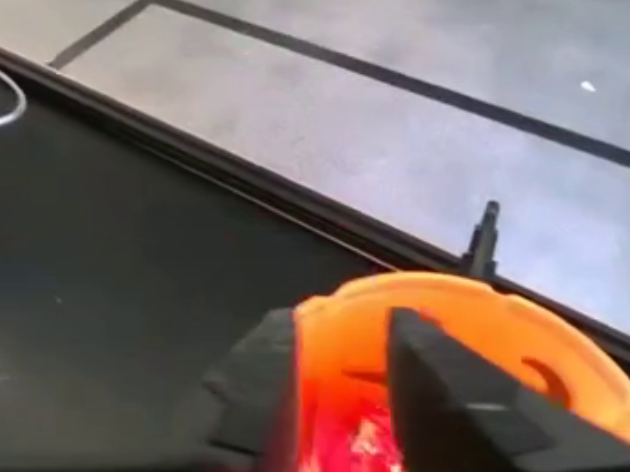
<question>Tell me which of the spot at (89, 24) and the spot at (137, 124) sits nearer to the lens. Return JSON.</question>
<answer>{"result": "spot at (137, 124)"}</answer>
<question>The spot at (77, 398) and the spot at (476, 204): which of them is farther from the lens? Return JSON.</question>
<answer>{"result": "spot at (476, 204)"}</answer>
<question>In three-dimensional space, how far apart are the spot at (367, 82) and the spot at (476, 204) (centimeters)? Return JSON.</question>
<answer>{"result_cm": 58}</answer>
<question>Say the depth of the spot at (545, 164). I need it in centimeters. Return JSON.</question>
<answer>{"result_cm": 169}</answer>
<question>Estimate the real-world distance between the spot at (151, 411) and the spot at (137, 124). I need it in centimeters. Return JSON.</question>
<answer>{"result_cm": 27}</answer>
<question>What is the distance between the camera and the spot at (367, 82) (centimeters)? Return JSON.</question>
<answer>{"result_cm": 191}</answer>
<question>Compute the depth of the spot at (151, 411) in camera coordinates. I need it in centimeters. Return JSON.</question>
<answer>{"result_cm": 37}</answer>
